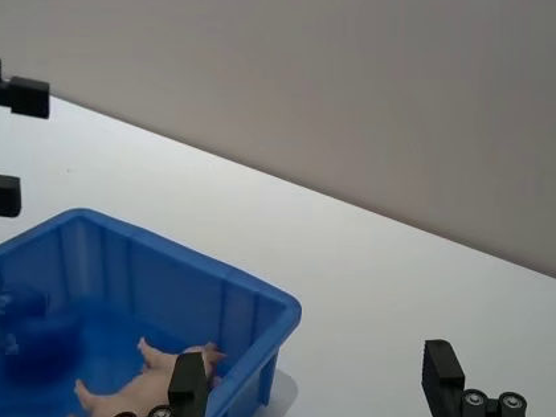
How far back from the lens is the surface at 465,303 in mm? Number only. 434
Quick one: depth of the surface at 403,172 in mm? Number only. 539
Along the optical axis, what's the offset from the surface at 168,352 to the surface at 236,69 in mm? Number only. 232
Depth estimate for the surface at 412,179, please. Answer in mm. Number only. 537
How far is the surface at 399,154 from where the picture was taken in mm? Number only. 532
distance from camera to the surface at 385,46 in mm? Number only. 491
